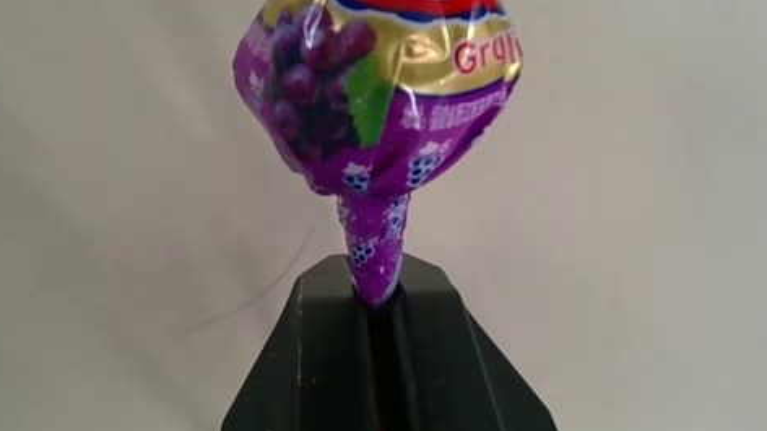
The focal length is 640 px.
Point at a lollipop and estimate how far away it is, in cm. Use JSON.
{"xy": [379, 57], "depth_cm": 6.3}
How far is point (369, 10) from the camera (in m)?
0.06
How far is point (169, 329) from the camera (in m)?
0.11
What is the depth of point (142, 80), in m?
0.12
